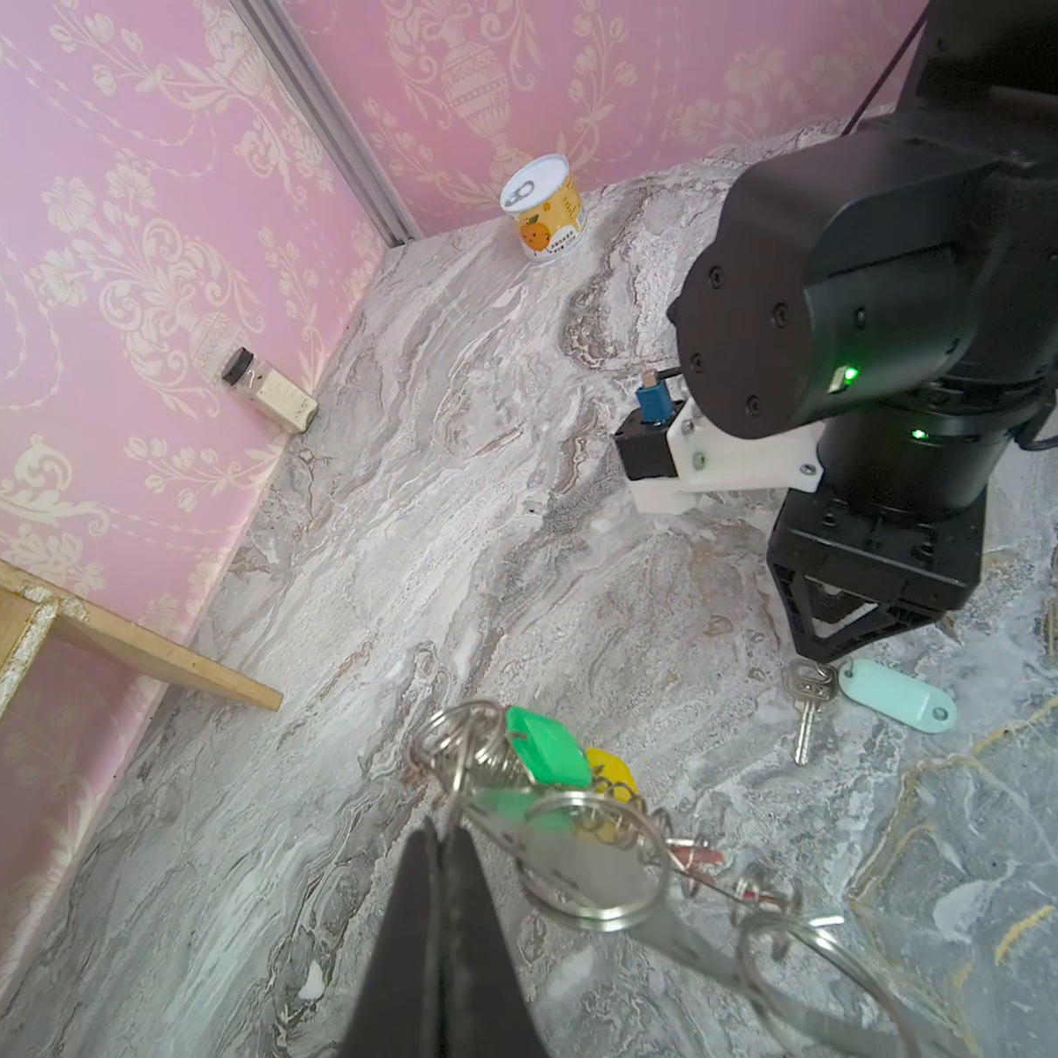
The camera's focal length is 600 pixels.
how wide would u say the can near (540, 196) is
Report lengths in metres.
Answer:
0.07
